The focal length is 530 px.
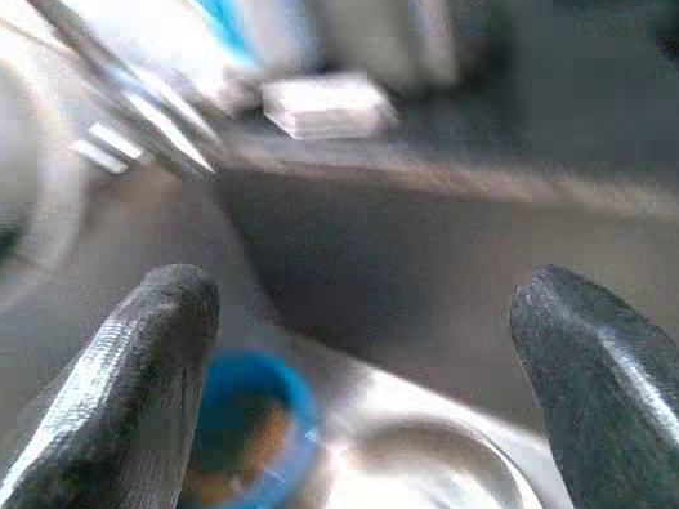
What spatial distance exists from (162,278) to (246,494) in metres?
0.353

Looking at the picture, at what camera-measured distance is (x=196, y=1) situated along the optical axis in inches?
15.77

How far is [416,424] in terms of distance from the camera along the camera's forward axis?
394mm

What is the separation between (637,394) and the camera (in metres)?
0.064

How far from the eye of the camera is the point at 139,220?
421 mm

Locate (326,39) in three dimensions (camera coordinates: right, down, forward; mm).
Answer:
(-10, -160, 382)

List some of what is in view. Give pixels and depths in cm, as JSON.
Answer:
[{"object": "round steel bowl", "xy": [415, 508], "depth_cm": 37.7}]

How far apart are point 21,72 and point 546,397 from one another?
0.427 m

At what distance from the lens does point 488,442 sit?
0.371 meters

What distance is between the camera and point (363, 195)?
324 mm

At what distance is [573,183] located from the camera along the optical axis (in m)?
0.236

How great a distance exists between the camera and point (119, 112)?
233 millimetres

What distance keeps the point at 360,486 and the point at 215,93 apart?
13.42 inches

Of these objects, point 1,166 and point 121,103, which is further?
point 1,166

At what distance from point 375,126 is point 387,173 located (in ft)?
0.146

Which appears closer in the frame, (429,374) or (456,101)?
(456,101)

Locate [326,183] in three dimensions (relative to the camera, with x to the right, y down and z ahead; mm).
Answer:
(-8, -47, 340)

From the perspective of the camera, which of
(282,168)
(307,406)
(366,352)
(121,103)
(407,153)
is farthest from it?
(366,352)
